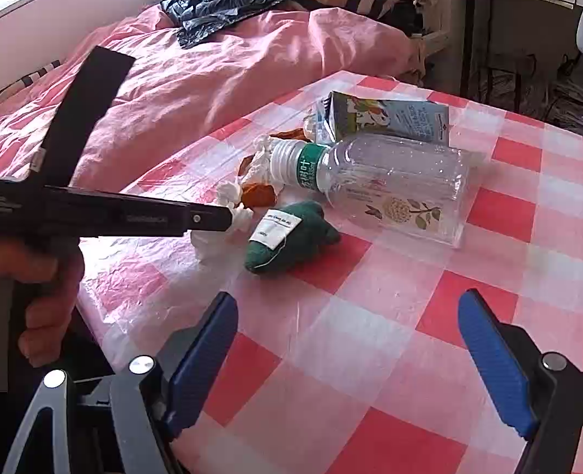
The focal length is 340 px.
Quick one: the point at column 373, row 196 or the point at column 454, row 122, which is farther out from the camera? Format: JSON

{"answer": "point at column 454, row 122"}

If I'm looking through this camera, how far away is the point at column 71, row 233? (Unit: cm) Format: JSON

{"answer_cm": 13.7}

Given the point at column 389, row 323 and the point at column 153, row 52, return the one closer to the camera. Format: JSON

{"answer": "point at column 389, row 323"}

